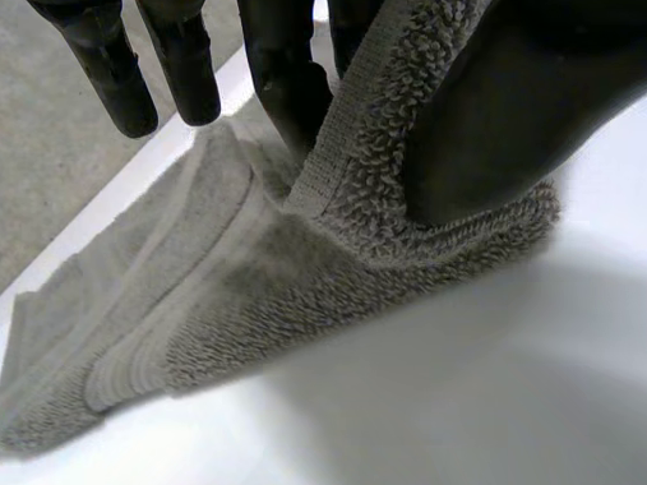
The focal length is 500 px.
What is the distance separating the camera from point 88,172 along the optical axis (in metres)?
0.612

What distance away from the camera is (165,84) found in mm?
647

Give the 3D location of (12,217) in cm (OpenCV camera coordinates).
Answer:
(-34.8, -2.7, 57.4)

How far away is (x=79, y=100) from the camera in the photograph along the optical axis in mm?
599

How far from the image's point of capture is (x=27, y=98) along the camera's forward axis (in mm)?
570

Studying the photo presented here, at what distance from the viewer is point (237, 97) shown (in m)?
0.533

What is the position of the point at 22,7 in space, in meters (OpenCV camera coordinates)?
(-0.321, -0.251, 0.558)

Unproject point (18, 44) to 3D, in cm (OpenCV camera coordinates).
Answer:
(-32.7, -21.3, 56.0)

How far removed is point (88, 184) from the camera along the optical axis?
613 millimetres

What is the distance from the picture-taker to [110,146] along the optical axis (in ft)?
2.043

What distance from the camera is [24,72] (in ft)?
1.858

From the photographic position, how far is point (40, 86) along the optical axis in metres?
0.575
